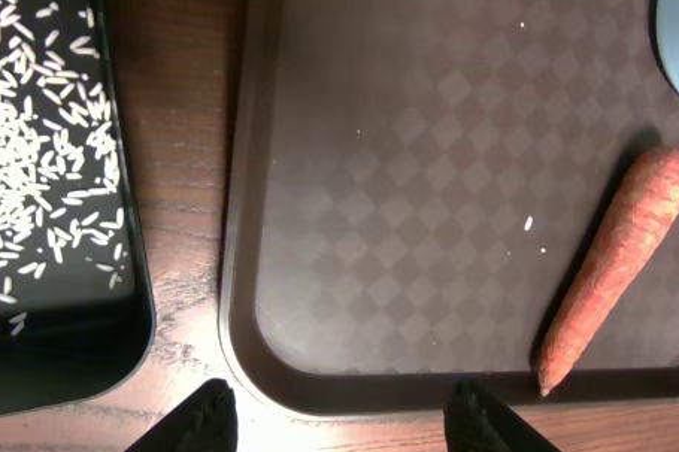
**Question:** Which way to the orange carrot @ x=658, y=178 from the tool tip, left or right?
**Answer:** right

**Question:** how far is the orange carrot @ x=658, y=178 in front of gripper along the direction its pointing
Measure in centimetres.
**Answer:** ~13 cm

